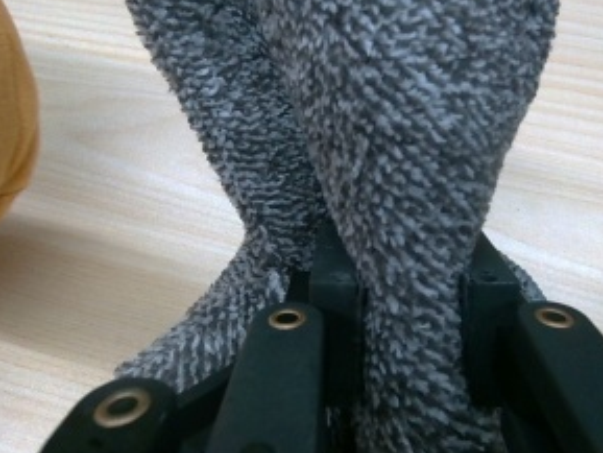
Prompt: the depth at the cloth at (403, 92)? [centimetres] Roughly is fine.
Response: Close to 7 centimetres.

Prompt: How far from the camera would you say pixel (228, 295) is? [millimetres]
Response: Depth: 98 millimetres.

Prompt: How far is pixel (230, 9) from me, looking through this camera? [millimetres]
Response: I'd estimate 89 millimetres.

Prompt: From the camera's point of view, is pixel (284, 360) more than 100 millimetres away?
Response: No.

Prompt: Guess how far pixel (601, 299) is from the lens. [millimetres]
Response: Around 164 millimetres.

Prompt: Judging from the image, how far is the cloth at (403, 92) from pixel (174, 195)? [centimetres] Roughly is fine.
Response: 15 centimetres or so.

